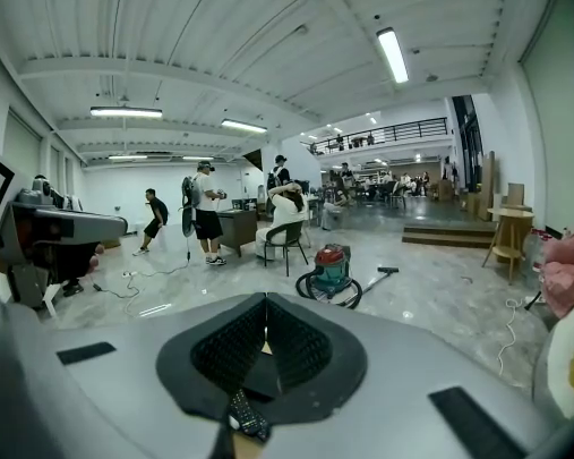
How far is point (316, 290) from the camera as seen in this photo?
1.742 meters

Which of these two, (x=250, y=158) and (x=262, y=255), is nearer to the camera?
(x=262, y=255)

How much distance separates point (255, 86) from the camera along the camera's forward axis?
2.247 m

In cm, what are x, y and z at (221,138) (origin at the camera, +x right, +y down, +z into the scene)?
(-195.2, -272.6, 447.1)

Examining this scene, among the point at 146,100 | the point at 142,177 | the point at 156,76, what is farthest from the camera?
the point at 142,177

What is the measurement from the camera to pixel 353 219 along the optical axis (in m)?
4.028

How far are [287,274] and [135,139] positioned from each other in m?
5.174

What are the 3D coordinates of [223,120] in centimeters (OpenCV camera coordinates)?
(-123.6, -216.7, 285.2)

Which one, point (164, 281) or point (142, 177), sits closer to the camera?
point (164, 281)

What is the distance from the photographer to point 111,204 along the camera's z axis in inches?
151.83

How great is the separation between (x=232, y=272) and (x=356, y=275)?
1.574 metres

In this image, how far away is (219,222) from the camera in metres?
2.499

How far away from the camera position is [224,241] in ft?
9.694

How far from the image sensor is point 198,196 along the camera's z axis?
2.176 m

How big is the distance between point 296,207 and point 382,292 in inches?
50.22

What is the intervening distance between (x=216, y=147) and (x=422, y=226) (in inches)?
233.43

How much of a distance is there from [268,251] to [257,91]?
269.7cm

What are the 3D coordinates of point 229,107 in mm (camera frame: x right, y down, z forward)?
(-1124, -2464, 2803)

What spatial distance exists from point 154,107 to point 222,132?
1.880m

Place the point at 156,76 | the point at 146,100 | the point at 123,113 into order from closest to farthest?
1. the point at 156,76
2. the point at 123,113
3. the point at 146,100

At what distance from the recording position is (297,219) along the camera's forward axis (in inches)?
81.36

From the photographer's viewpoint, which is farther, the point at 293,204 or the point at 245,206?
the point at 245,206

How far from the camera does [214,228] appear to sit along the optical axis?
7.937 feet
